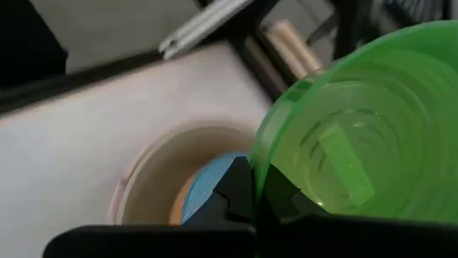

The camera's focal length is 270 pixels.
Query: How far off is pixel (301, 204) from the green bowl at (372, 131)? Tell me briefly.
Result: Estimated: 3.6 inches.
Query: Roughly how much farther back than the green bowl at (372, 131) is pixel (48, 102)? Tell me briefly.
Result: About 4.5 inches.
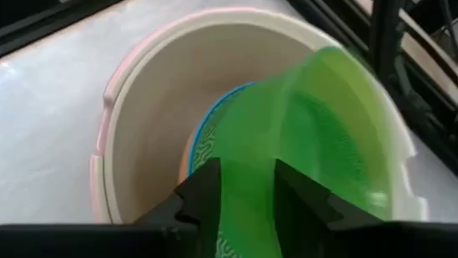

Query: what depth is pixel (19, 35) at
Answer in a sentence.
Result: It's 8.4 inches away.
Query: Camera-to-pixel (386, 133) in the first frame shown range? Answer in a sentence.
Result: I'd estimate 5.6 inches.
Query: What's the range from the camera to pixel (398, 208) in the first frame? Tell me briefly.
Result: 5.9 inches.
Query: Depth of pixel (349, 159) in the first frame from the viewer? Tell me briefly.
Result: Depth: 5.5 inches.
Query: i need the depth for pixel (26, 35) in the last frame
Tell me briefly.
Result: Maybe 8.5 inches.
